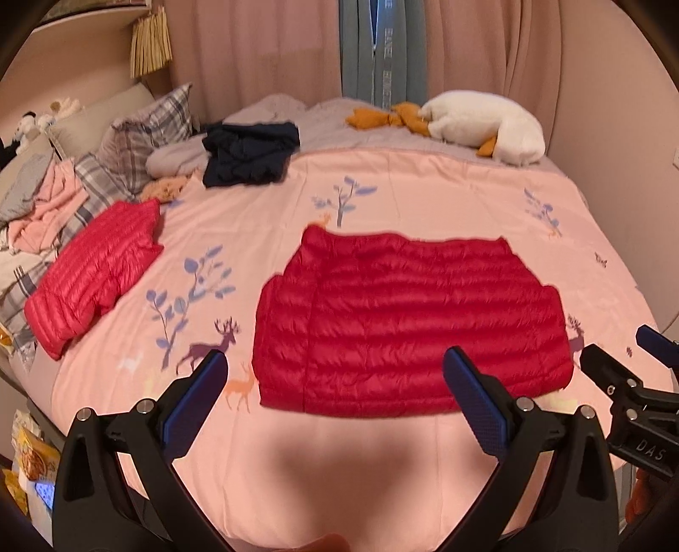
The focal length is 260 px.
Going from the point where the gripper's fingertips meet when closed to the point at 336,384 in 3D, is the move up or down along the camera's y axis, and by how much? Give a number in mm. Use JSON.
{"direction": "down", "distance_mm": 83}

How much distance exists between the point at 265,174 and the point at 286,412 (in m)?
0.618

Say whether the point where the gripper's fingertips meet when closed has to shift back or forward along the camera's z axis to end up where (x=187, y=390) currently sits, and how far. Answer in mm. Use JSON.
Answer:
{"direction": "back", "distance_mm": 55}

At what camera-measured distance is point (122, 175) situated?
0.667 m

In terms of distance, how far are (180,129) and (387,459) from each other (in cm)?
141.2

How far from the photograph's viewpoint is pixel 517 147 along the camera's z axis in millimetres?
638

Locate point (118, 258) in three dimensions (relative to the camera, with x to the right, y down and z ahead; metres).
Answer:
(-0.491, -0.040, 0.436)

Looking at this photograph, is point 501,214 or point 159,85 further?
point 159,85

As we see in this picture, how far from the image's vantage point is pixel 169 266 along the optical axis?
1.621 ft

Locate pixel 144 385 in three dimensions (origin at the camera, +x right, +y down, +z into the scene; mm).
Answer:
(-301, 171, 301)

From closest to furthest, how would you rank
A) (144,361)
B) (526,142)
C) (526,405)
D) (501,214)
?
(526,405) < (144,361) < (501,214) < (526,142)

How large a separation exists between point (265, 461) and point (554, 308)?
0.454 m

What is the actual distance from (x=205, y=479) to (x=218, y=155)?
81.4cm

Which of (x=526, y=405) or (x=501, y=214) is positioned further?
(x=501, y=214)

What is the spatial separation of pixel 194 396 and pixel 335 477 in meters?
0.239

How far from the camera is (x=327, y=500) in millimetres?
207

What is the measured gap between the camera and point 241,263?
0.490 meters

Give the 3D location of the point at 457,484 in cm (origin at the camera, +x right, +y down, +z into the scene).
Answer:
(13.9, 23.9, 20.5)

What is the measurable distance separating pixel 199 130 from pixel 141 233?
105.2 centimetres

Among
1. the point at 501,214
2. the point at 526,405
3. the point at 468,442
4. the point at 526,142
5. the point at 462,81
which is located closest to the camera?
the point at 526,405

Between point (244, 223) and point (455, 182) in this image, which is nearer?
point (244, 223)

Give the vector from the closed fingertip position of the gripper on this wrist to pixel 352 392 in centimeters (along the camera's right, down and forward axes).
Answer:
(1.7, 9.1, 13.1)

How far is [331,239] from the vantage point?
40.0 centimetres

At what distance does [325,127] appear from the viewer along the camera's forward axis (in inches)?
36.13

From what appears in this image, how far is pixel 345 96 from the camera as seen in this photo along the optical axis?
1.176 meters

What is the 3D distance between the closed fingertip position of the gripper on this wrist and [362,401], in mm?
166

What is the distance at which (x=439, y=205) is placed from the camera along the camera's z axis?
23.72 inches
